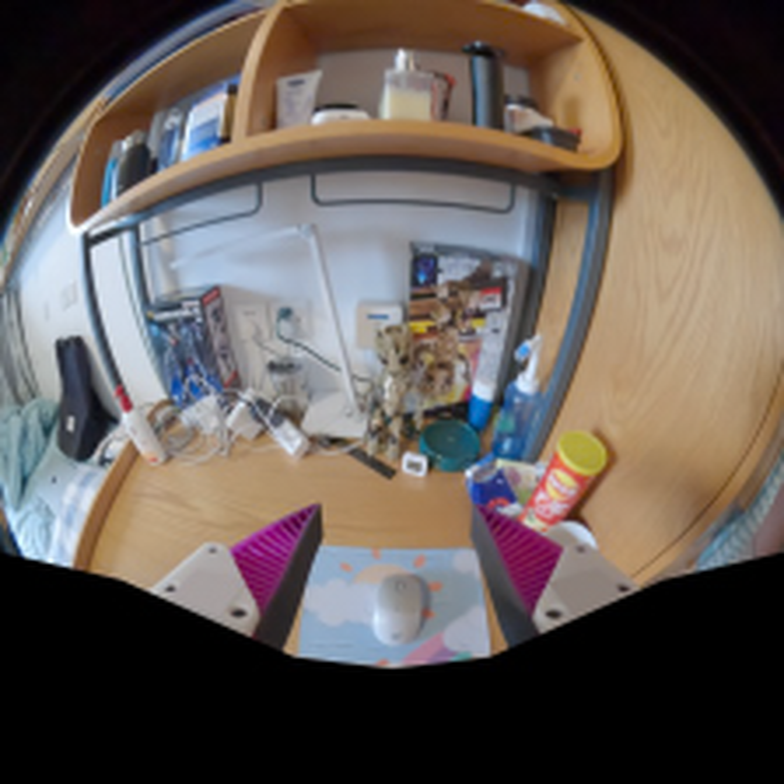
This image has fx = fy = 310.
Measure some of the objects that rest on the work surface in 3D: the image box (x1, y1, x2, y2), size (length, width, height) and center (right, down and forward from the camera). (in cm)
green round container: [420, 420, 480, 472]; [11.4, 10.4, 3.7]; [11.4, 10.9, 58.9] cm
white power strip: [248, 392, 312, 458]; [12.8, 4.4, 9.9]; [-21.6, 7.3, 57.6] cm

